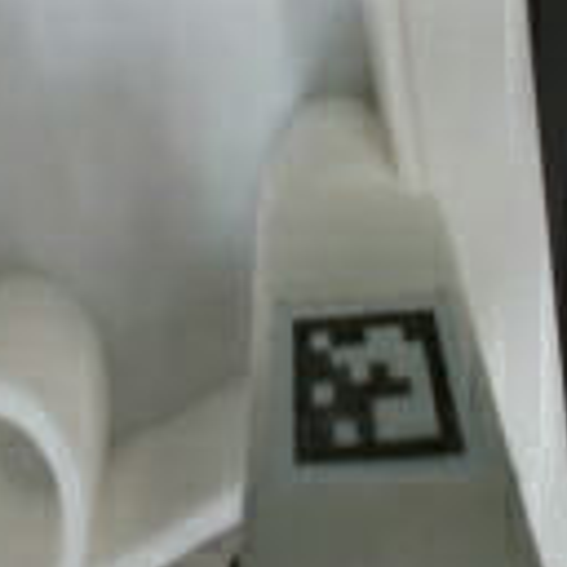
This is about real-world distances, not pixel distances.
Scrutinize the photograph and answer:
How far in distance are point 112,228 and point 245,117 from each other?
31mm

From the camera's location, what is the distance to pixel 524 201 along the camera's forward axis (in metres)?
0.122

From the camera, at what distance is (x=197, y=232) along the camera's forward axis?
5.89 inches

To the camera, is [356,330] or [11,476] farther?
[11,476]

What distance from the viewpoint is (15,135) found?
0.471 feet

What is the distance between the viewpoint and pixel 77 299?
152 millimetres

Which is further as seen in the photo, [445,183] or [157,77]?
[157,77]

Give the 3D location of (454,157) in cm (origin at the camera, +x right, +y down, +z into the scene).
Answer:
(3.0, -1.2, 12.0)

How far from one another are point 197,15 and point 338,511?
83 millimetres

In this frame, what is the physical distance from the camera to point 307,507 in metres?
0.073

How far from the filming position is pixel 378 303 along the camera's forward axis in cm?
9.0

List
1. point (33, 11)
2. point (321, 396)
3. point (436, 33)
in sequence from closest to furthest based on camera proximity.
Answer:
1. point (321, 396)
2. point (436, 33)
3. point (33, 11)

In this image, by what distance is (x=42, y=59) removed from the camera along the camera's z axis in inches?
5.53

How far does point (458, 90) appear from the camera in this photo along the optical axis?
11.7 centimetres

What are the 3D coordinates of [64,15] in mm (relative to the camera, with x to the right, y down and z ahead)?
(-42, -29, 139)

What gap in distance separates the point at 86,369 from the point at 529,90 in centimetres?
9.2

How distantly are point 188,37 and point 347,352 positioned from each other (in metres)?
0.069

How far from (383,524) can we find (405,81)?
57 millimetres

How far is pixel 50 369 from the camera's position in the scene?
0.137 m

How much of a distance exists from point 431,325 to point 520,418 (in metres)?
0.053

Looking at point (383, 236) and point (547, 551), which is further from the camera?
point (547, 551)

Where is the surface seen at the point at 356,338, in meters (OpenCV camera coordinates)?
(0.009, 0.004, 0.087)

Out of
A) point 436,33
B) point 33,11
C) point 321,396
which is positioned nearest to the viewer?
point 321,396
